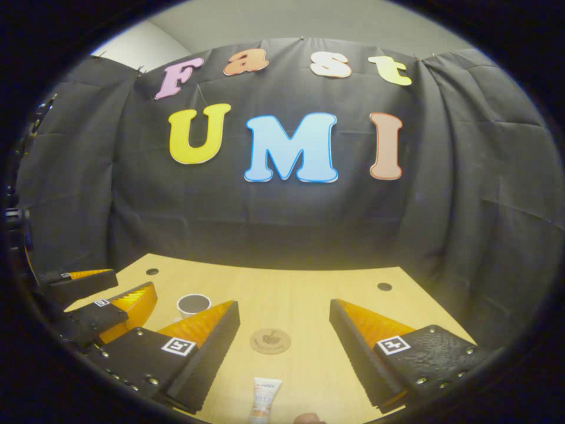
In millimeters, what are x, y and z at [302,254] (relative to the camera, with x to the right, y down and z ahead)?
(78, 189, 729)

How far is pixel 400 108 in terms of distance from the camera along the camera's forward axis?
586 mm

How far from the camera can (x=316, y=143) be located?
0.65m

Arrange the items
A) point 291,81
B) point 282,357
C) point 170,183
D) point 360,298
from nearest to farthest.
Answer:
point 282,357, point 360,298, point 291,81, point 170,183

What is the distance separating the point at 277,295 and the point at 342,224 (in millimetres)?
381

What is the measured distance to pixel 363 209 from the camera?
67.0cm

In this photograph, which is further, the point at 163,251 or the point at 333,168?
the point at 163,251

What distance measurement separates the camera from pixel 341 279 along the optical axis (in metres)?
0.59

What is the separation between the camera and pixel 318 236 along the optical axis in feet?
2.33

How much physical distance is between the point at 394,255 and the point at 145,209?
117.0cm

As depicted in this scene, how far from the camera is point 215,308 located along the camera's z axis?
0.12 meters

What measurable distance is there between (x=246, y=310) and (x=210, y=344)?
416 millimetres

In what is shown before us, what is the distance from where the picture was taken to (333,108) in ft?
2.07

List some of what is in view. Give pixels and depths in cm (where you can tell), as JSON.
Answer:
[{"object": "cup", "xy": [193, 304], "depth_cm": 32.5}, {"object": "white toothpaste tube", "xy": [265, 401]}, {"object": "desk", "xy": [287, 282], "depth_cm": 57.8}, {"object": "round wooden coaster", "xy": [269, 341], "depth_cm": 31.3}]

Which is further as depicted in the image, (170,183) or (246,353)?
(170,183)

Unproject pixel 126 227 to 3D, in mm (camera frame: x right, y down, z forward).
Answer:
(-852, 83, 762)

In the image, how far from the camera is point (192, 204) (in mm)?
743

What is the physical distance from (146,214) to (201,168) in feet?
1.29
